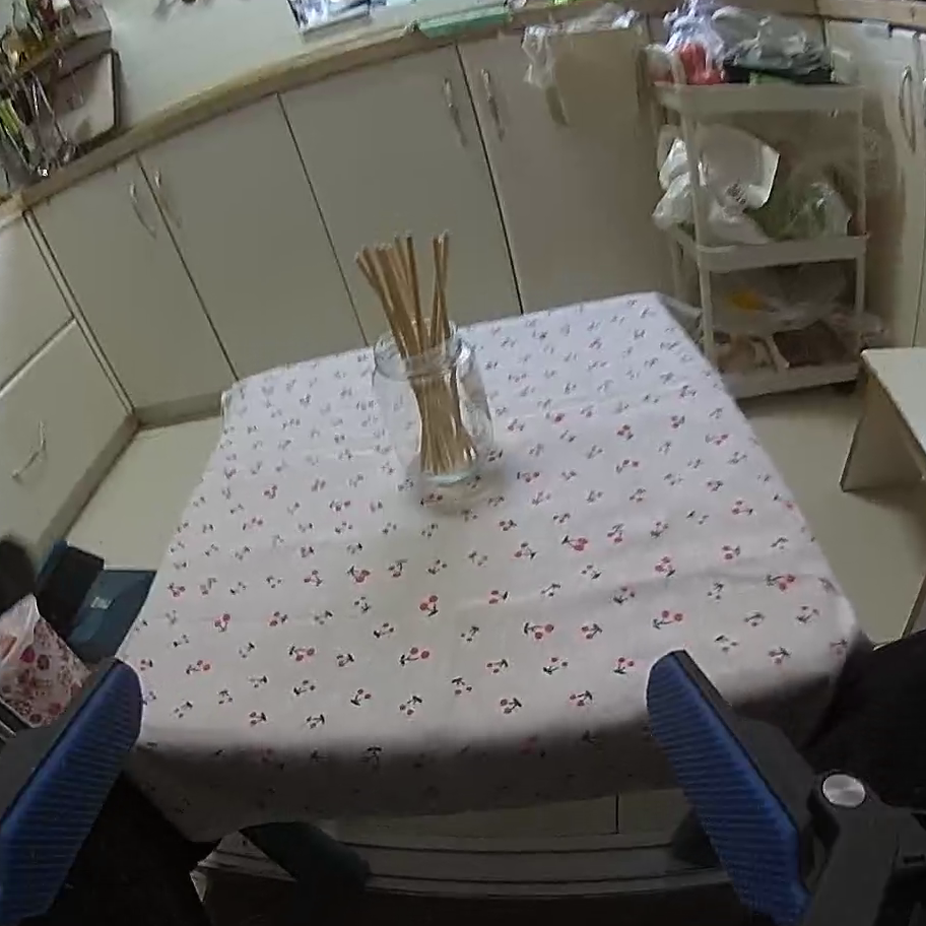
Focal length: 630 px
[request] will need to grip the jar seen at (x=433, y=399), how wide is it
No need to be exact.
[reply] Approximately 3 inches.
[request] Estimate the distance between the camera and the cloth seen at (x=342, y=642). No need to be exact.
[reply] Approximately 16 inches.
[request] please estimate depth for the jar seen at (x=433, y=399)
No need to be exact.
[reply] The depth is 18 inches.
[request] what's the real distance the white step stool seen at (x=924, y=421) to the jar seen at (x=433, y=399)
No need to be exact.
[reply] I get 26 inches.
